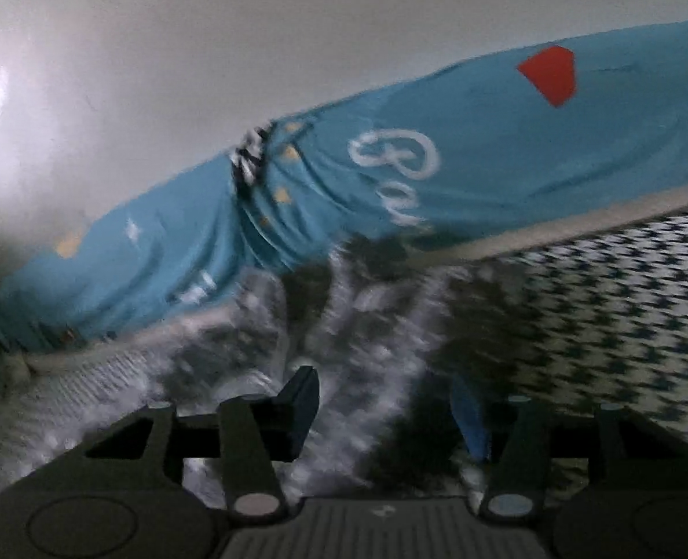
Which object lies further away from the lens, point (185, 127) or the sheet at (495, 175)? Point (185, 127)
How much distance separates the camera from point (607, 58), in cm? Roughly 31.5 cm
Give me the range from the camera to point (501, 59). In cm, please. Roughly 35.7 cm
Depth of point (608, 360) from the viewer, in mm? Roughly 234 mm
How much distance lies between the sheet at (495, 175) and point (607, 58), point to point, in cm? Roughly 17.0 cm
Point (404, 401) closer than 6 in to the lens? No
